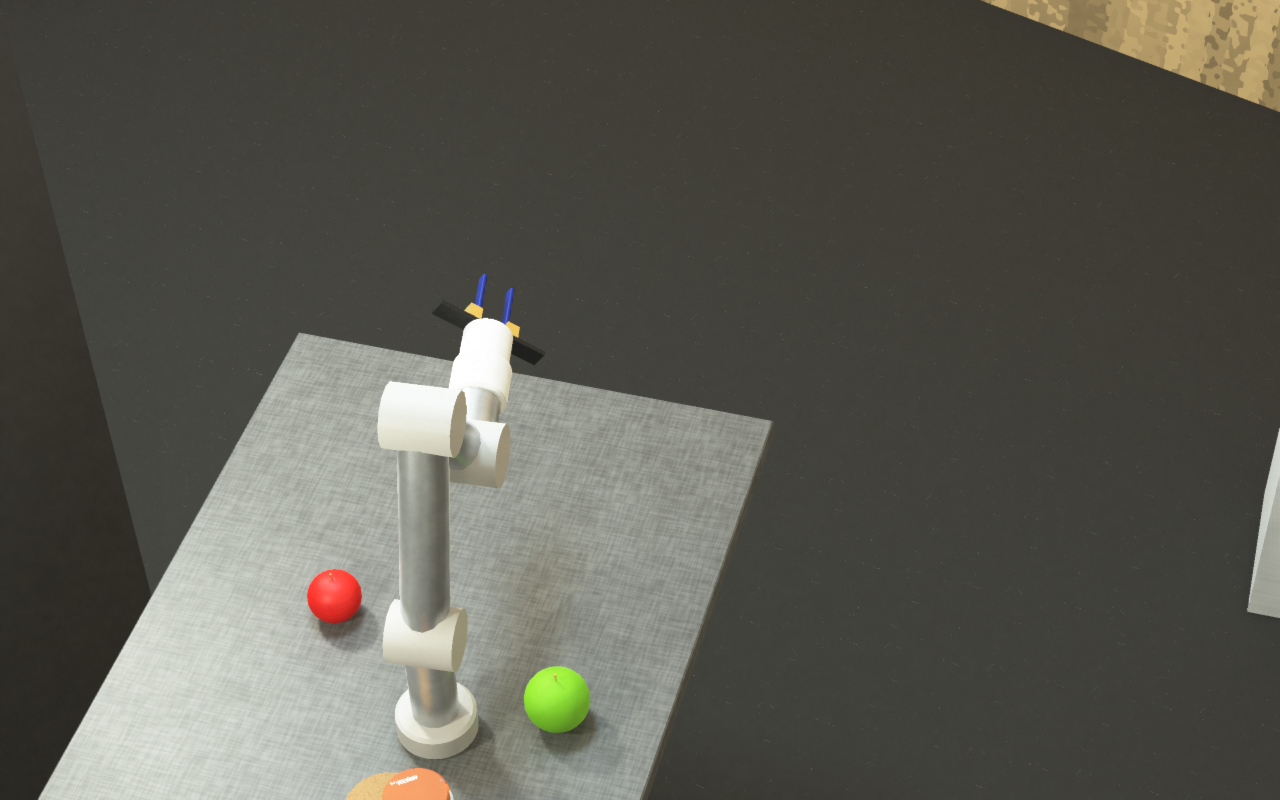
Guess how far the spot at 435,540 is from the lens.
Answer: 252 cm
Find the depth of the spot at 458,551.
Answer: 291 cm
please estimate depth for the spot at 388,778
Answer: 267 cm
Tell me the distance between the camera and the spot at 424,598.
Answer: 255 cm
how far is it the spot at 435,540 to the spot at 458,551
Answer: 39 cm
For the spot at 339,589 and the spot at 30,548, which is farther from the camera?
Answer: the spot at 30,548
please estimate depth for the spot at 408,429
Answer: 245 cm
